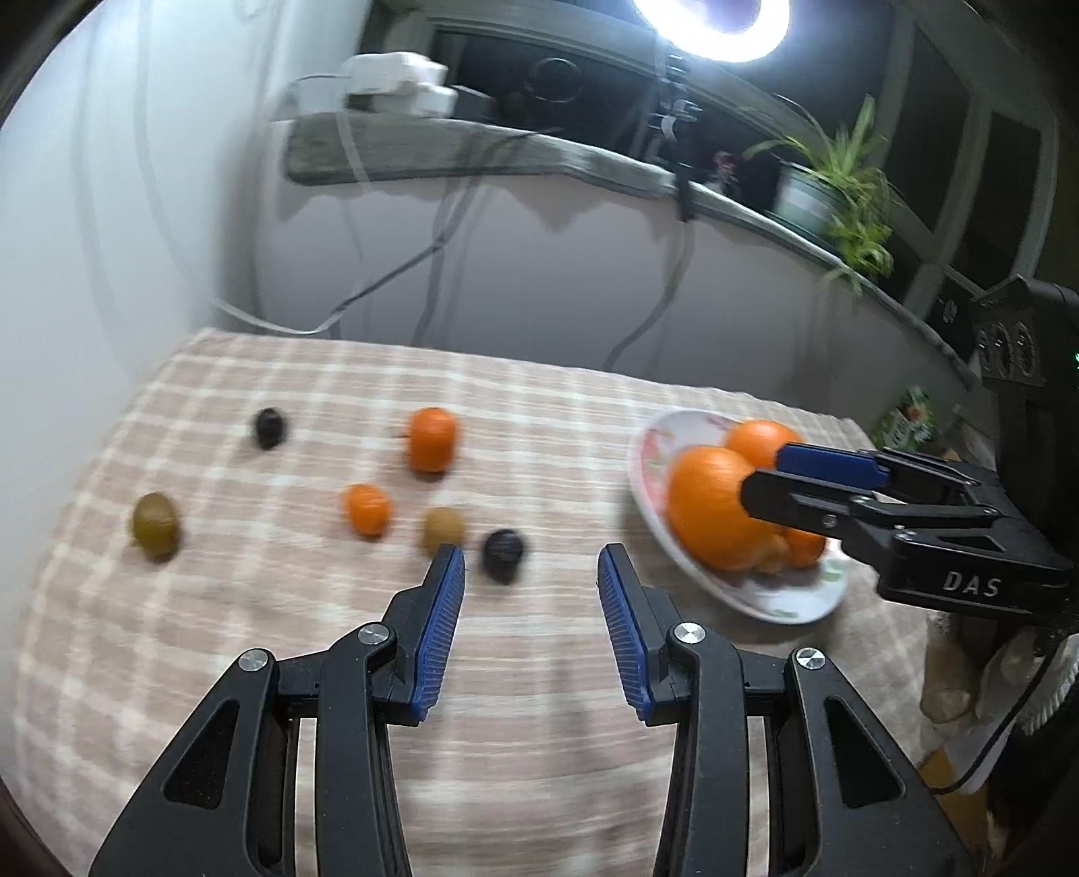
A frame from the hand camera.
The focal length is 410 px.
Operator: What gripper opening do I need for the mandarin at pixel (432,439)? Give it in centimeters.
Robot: 3.1
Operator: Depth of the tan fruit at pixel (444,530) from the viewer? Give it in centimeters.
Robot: 19.3
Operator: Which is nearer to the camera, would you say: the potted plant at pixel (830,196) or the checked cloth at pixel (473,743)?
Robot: checked cloth
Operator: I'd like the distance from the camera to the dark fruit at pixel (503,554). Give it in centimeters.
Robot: 19.2
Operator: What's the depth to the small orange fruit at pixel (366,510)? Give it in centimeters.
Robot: 19.2
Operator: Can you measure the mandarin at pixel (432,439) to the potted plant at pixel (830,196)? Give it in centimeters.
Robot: 65.8
